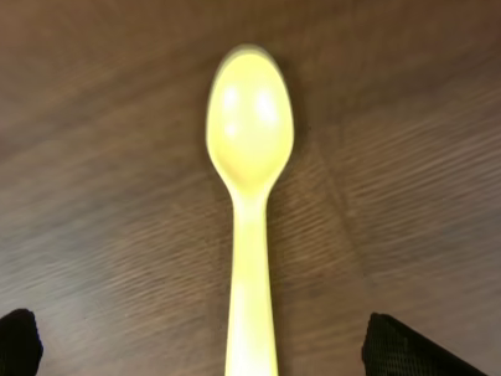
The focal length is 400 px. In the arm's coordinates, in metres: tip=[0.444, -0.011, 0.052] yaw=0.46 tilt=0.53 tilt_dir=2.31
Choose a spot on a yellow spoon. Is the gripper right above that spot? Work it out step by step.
Yellow spoon: at (249, 116)
Spot straight below the gripper: (227, 286)
Gap right in the picture ≈ 0.009 m
Gap up in the picture ≈ 0.065 m
Picture right, in the arm's axes = (cos(yaw), sin(yaw)) = (cos(0.46), sin(0.46)) = (0.896, 0.444)
Picture up, in the arm's axes = (-sin(yaw), cos(yaw)) = (-0.444, 0.896)
Move = gap right · picture right + gap up · picture up = 0.009 · (0.896, 0.444) + 0.065 · (-0.444, 0.896) = (-0.021, 0.062) m
New position = tip + move = (0.444, -0.011) + (-0.021, 0.062) = (0.423, 0.051) m
Distance to move = √((-0.021)² + 0.062²) = 0.065 m
Lined up (within 0.02 m)? 0.065 ≥ 0.02, so no
